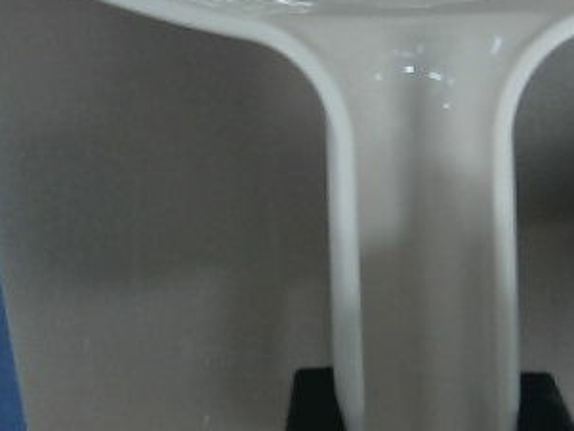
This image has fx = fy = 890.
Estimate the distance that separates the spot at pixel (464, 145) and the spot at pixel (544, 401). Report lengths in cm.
Estimated: 4.3 centimeters.
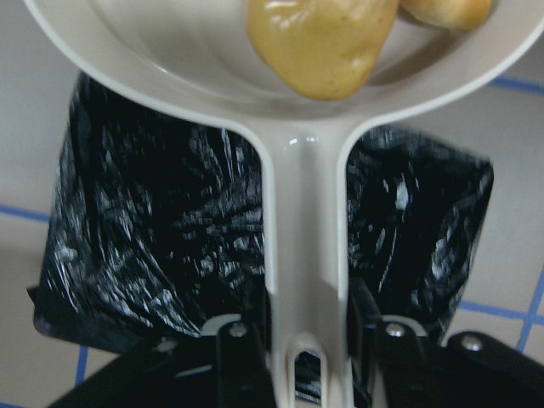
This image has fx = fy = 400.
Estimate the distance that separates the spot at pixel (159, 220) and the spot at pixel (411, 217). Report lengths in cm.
Estimated: 22.2 centimeters.
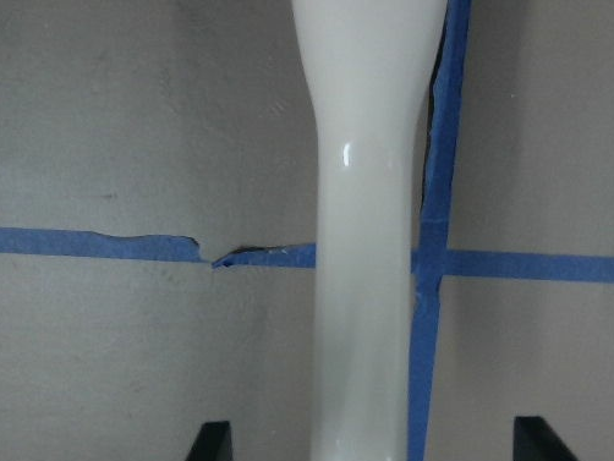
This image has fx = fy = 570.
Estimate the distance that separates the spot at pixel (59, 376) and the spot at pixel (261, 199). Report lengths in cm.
Estimated: 11.1 centimeters.
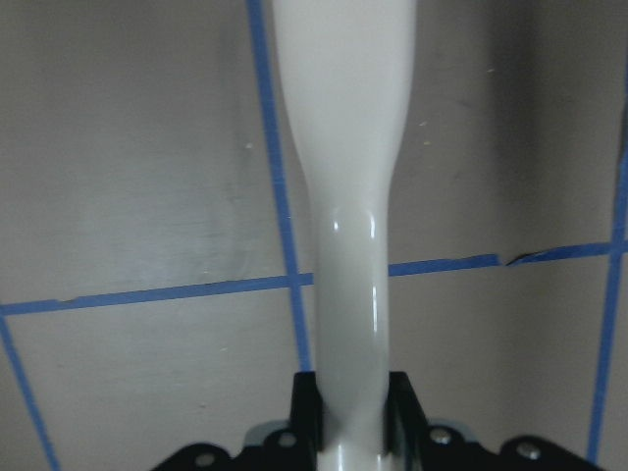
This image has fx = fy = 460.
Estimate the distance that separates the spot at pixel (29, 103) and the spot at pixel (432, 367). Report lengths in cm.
Estimated: 35.6 centimeters.
